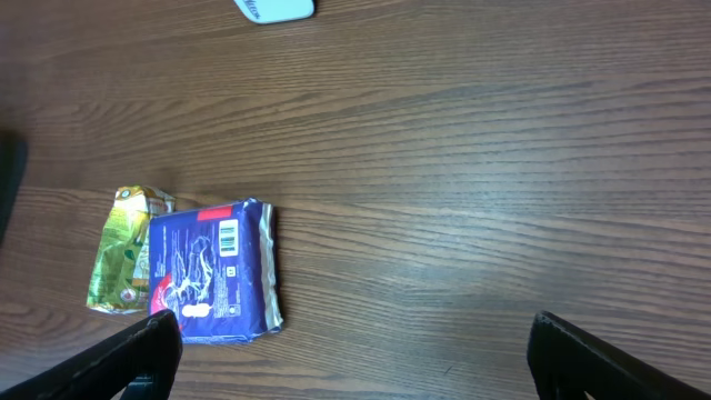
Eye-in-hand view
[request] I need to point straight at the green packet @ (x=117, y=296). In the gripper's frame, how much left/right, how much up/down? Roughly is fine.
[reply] To line the gripper up with the green packet @ (x=117, y=296) in its own frame, it should move 0.25 m to the left and 0.18 m down.
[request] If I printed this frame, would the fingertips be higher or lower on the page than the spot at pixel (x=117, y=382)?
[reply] In the frame, the fingertips appear higher than the spot at pixel (x=117, y=382).
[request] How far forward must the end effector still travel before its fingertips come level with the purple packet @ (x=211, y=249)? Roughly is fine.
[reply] In the gripper's forward direction, the gap from the tips to the purple packet @ (x=211, y=249) measures 0.21 m.
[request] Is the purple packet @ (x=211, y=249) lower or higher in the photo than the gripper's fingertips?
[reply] The purple packet @ (x=211, y=249) is higher in the photo.
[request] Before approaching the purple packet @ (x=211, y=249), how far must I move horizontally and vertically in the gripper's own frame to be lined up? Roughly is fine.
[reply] To line the gripper up with the purple packet @ (x=211, y=249) in its own frame, it should move 0.13 m to the left and 0.11 m down.
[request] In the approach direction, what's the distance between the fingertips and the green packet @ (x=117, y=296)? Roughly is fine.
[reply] Along the tool axis, the green packet @ (x=117, y=296) sits beyond the tool tip by 0.23 m.
